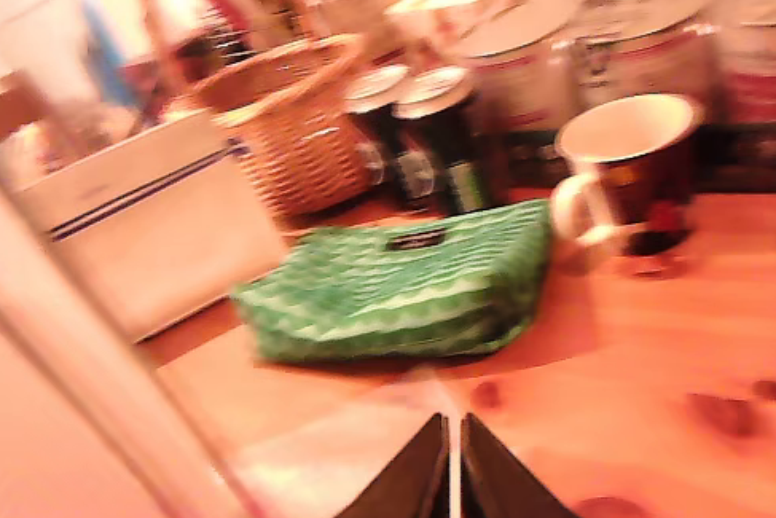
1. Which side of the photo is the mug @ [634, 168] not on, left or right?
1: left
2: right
1
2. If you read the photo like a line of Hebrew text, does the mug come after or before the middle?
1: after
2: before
2
